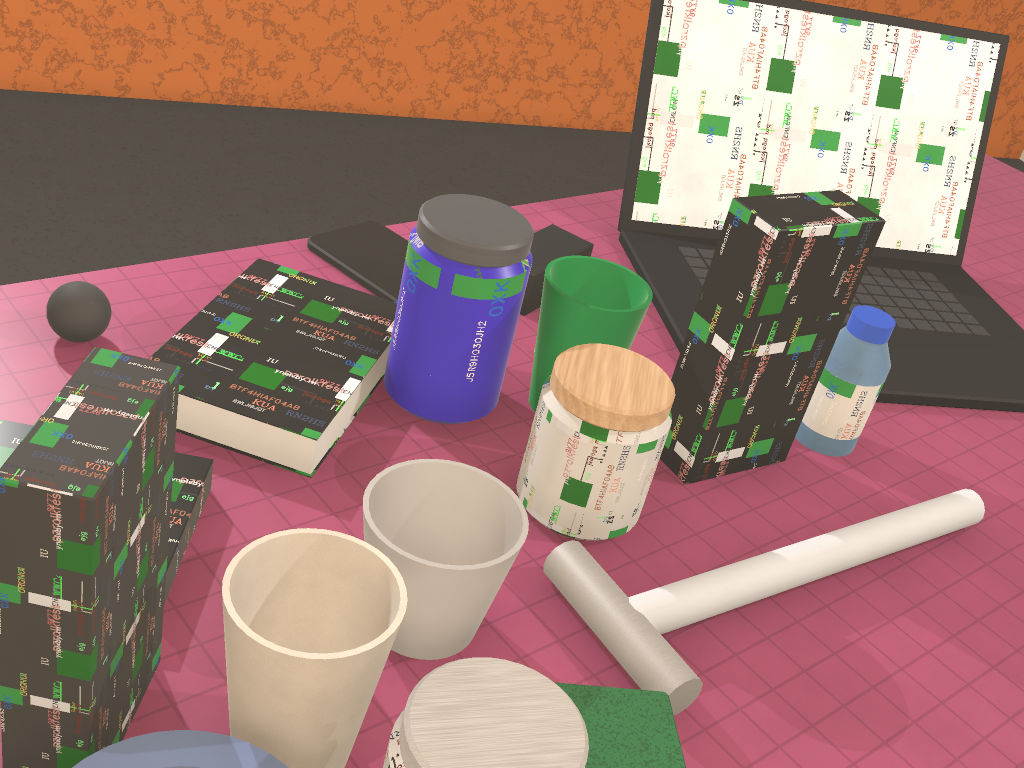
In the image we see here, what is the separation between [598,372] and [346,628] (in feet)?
0.750

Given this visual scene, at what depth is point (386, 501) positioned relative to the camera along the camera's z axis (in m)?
0.619

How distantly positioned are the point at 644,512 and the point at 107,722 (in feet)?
1.198

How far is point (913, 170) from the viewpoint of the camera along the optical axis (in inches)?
44.60

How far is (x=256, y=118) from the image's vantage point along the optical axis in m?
3.137

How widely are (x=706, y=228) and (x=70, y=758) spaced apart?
2.527 feet

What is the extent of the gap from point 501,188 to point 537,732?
2.706m

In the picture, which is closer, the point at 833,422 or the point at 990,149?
the point at 833,422

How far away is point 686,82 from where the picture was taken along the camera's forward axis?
1.056m

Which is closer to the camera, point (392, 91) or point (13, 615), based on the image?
point (13, 615)

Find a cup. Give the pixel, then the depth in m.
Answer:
(448, 533), 0.644 m

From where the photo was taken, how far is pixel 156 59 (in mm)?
3042

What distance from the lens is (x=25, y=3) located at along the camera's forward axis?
286.2 centimetres

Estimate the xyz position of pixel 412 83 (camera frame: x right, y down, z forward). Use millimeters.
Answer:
(-277, -838, 3314)

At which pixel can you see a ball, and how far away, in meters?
(78,311), 0.753 meters

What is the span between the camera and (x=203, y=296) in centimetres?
85.6

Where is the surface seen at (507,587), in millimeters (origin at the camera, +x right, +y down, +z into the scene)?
(-3, 115, 670)

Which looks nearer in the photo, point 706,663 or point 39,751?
point 39,751

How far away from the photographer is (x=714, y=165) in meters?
1.082
